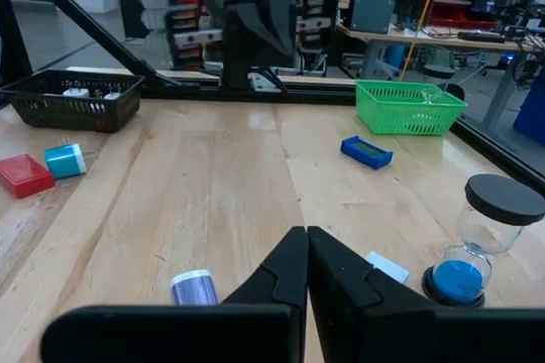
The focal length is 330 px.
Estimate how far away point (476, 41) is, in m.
2.05
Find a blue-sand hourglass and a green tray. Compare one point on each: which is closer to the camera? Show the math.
Blue-sand hourglass: at (506, 206), depth ≈ 20.1 cm
Green tray: at (403, 107), depth ≈ 49.4 cm
Compare the depths: 20.1 < 49.4
Closer: blue-sand hourglass
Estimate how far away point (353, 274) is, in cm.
7.0
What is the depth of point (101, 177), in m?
0.36
